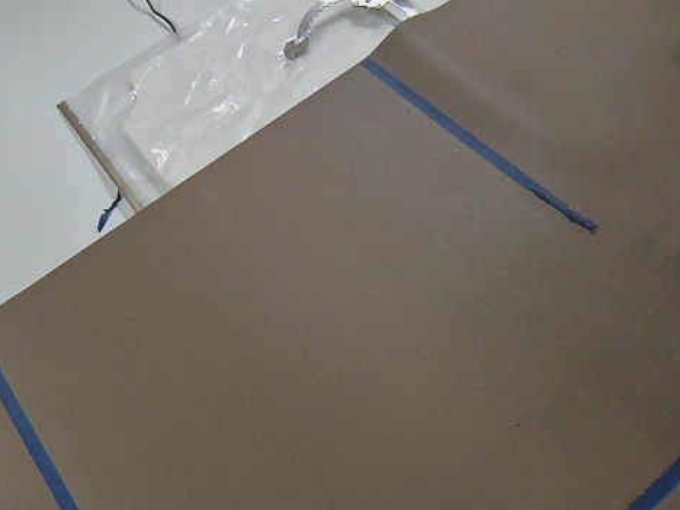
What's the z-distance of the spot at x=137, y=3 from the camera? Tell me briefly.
86.7 cm.

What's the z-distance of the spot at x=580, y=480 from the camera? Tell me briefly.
41.4 cm.

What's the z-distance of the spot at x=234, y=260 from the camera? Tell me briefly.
52.1 cm.

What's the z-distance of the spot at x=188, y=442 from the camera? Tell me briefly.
44.7 cm.

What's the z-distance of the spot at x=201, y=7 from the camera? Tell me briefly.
84.8 cm.

